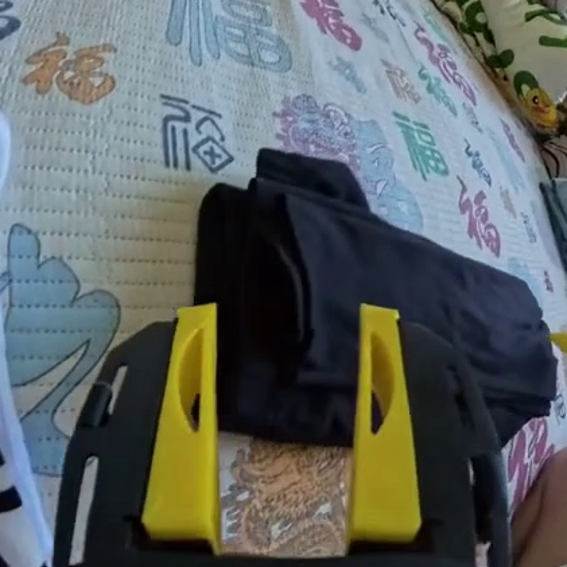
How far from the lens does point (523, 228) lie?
0.576 m

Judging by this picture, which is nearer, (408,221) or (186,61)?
(186,61)

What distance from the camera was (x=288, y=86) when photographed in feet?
1.032

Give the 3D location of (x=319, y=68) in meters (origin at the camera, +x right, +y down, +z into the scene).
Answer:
(0.037, -0.223, 0.355)

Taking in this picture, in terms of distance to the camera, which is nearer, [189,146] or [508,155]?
[189,146]

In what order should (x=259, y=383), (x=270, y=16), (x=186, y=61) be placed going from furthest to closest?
(x=270, y=16)
(x=186, y=61)
(x=259, y=383)

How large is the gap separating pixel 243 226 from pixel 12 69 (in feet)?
0.591

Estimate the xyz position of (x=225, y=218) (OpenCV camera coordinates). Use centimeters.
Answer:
(-3.3, -3.7, 21.6)

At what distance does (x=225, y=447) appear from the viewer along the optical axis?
187 mm

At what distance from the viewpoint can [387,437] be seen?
0.247ft

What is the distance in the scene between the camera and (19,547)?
0.314 ft

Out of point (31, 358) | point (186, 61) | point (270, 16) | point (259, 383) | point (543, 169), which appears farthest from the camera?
point (543, 169)

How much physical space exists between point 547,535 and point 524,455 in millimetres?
109

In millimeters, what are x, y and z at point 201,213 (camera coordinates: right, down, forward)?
(-48, -41, 218)

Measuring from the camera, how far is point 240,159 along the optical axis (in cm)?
25.4

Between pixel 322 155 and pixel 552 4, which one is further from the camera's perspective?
pixel 552 4

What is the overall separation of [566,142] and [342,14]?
952 mm

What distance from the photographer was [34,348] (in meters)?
0.153

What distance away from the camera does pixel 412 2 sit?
0.709 meters

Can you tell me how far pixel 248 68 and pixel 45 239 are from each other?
22.3cm

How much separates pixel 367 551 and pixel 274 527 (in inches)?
6.25

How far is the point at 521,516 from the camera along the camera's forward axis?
1.202 feet

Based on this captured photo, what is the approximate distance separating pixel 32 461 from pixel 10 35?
257 millimetres
